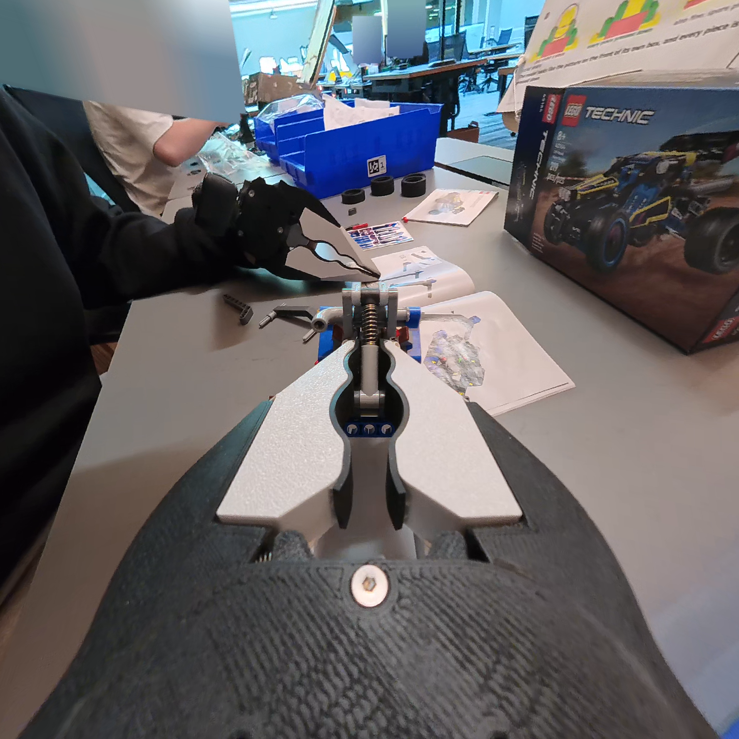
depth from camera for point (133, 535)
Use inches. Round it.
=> Approx. 7 in.
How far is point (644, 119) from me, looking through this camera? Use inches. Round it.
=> Approx. 8 in.
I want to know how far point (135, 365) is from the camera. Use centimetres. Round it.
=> Approx. 29 cm.
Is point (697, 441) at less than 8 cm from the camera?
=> No.
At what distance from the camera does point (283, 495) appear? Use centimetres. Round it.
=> Approx. 7 cm.
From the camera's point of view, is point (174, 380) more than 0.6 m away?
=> No.
